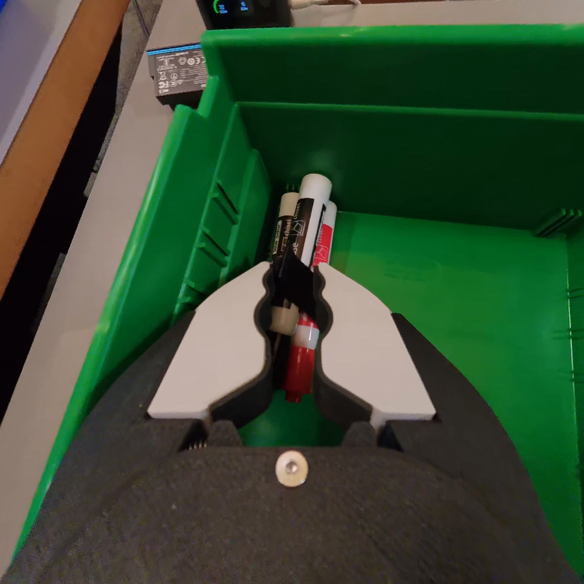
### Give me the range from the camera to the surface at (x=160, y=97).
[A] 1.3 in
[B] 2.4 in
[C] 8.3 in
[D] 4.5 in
[C]

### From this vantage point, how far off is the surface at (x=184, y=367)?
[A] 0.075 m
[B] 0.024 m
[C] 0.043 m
[A]

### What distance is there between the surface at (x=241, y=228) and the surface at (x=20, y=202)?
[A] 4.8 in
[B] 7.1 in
[B]

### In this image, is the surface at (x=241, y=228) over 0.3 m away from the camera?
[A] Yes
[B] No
[B]

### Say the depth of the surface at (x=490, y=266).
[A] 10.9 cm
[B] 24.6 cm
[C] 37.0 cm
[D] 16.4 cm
[D]

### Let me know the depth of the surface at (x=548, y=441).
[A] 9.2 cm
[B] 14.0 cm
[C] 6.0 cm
[B]

